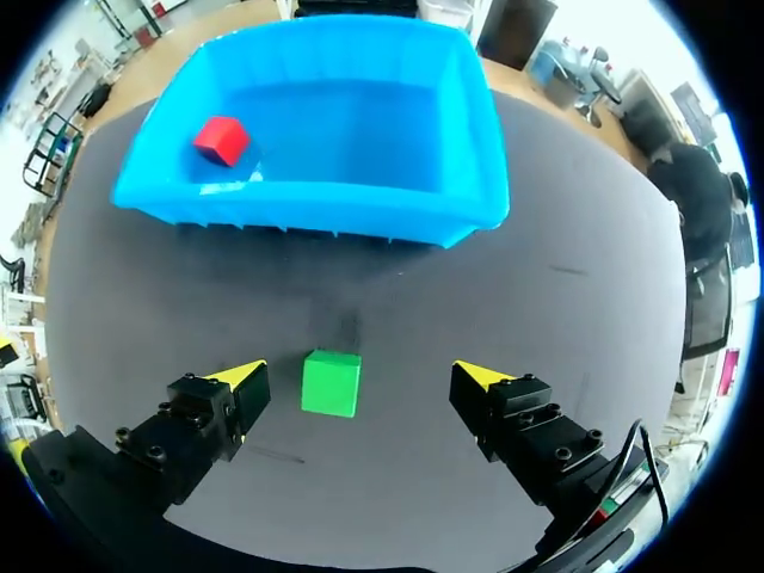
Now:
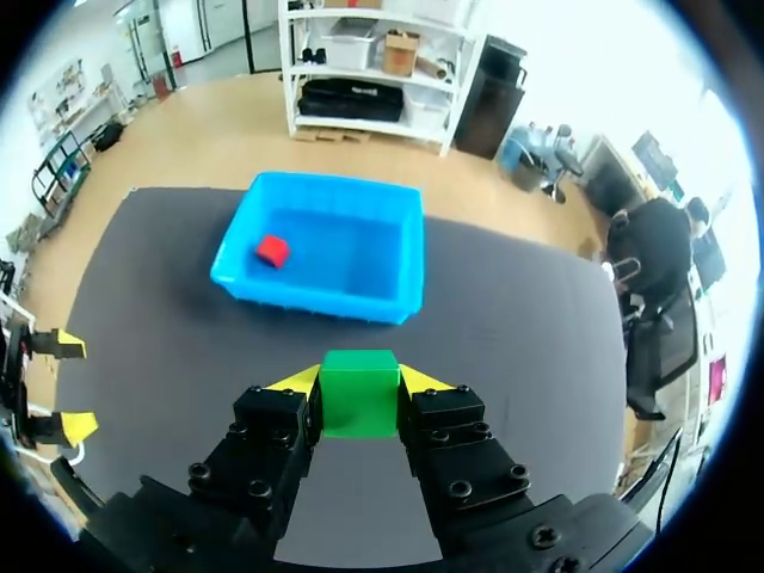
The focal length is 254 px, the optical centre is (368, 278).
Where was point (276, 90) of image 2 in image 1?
[270, 9]
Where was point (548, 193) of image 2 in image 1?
[583, 115]
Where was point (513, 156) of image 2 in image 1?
[546, 69]
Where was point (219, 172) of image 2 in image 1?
hidden
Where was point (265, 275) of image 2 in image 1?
[214, 178]
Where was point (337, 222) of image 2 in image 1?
[329, 88]
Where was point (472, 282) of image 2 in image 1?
[549, 184]
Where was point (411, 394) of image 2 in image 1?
on the gripper
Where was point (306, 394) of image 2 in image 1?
on the gripper
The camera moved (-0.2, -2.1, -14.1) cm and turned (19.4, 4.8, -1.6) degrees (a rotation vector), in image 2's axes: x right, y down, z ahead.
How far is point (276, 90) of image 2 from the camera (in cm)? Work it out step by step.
In image 1: (270, 9)
Lens distortion: too large to triangulate
Estimated depth ≈ 197.6 cm
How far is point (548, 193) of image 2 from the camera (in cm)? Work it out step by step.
In image 1: (583, 115)
Lens distortion: too large to triangulate
Estimated depth ≈ 159.5 cm
